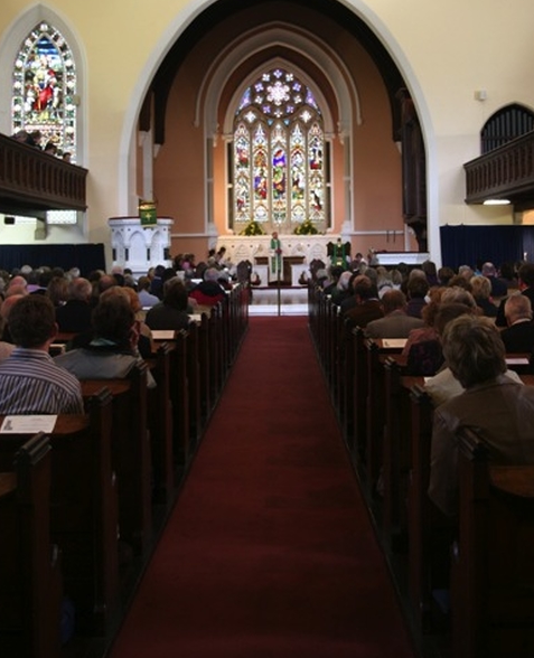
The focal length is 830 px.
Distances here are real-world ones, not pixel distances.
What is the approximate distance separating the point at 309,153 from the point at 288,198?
4.88ft

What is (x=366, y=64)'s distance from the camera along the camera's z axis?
22049 millimetres

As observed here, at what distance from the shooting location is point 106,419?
3.05m

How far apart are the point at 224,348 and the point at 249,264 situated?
1082 cm

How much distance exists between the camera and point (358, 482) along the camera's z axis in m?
5.13

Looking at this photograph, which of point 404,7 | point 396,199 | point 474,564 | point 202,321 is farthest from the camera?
point 396,199

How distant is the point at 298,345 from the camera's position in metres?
11.9

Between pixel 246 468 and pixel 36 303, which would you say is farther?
pixel 246 468

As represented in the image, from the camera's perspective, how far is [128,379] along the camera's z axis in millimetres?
3899

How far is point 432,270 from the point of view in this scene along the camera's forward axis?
10694 millimetres

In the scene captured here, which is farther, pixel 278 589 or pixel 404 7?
pixel 404 7

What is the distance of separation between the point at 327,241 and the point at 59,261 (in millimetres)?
8695

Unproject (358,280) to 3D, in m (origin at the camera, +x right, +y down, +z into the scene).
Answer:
(0.85, -0.45, 7.69)

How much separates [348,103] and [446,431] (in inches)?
835

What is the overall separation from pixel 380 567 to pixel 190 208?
1942cm

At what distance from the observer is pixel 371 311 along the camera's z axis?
7.25m

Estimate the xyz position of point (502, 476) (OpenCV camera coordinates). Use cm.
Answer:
(64, 40, 225)

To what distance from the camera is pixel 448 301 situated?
4.83 metres

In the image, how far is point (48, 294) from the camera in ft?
23.8

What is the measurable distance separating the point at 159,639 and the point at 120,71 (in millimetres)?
15517

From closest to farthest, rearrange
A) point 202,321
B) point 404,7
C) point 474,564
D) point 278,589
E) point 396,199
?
point 474,564 → point 278,589 → point 202,321 → point 404,7 → point 396,199

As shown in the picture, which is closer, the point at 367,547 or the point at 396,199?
the point at 367,547

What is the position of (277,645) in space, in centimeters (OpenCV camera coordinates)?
(4, 114, 304)
